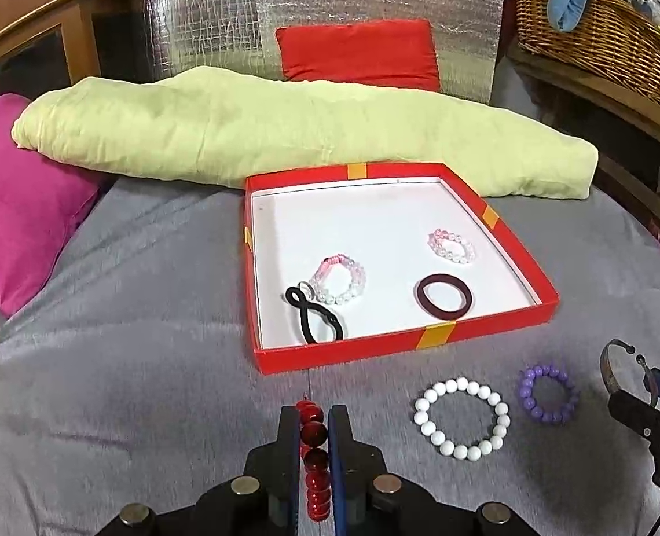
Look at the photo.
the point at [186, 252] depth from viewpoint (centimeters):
35.1
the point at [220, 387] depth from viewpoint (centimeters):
23.5
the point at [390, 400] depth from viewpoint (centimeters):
23.0
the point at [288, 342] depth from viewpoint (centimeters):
26.7
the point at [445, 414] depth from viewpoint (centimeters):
22.0
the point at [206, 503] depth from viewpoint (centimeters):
6.3
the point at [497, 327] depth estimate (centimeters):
26.9
